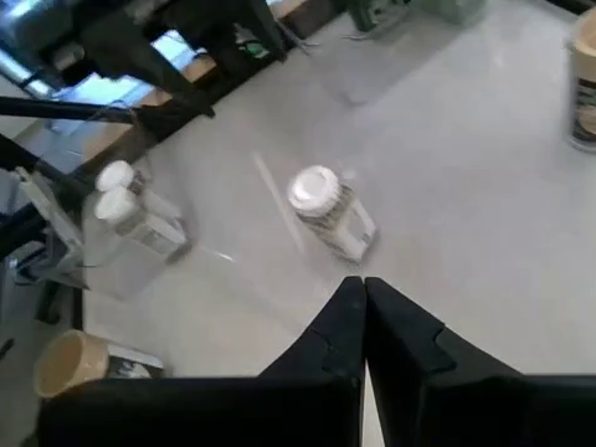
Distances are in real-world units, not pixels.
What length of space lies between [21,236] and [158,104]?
0.34m

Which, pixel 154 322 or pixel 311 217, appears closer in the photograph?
pixel 311 217

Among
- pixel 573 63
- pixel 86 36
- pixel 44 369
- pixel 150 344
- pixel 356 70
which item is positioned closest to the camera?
pixel 86 36

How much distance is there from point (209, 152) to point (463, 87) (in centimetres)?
37.4

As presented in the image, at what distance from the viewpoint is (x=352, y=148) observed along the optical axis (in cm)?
49.0

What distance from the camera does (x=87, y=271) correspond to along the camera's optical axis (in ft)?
1.98

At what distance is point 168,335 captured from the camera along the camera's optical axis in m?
0.48

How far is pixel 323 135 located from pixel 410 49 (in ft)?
0.56

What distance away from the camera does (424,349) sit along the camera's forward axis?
64 mm

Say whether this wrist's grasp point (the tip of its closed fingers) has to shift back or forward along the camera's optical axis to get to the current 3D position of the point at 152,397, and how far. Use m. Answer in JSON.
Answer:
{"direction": "back", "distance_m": 0.073}

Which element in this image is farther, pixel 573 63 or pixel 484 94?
pixel 484 94

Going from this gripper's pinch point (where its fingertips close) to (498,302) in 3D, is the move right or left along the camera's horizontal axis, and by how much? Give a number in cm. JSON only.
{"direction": "right", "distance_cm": 14.9}

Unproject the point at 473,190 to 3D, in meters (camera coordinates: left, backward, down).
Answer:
(-0.174, -0.385, -0.032)

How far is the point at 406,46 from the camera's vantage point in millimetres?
538

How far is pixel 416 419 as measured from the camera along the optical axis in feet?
0.20

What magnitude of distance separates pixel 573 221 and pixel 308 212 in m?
0.23

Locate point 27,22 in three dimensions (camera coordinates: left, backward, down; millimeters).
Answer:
(145, -225, -108)

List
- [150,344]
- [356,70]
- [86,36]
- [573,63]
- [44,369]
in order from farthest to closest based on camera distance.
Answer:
1. [356,70]
2. [150,344]
3. [44,369]
4. [573,63]
5. [86,36]

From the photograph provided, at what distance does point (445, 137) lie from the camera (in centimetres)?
43.4

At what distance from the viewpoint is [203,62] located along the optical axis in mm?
672

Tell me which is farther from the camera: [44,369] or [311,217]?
[44,369]

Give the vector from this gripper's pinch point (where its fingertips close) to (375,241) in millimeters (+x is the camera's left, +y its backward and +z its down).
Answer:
(-62, -300, -1)

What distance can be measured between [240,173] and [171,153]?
173 millimetres

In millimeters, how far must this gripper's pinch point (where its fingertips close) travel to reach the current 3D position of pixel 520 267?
280

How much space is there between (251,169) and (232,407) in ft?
1.76

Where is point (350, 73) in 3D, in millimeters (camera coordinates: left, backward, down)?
(-76, -566, -212)

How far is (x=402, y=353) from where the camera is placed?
0.07 metres
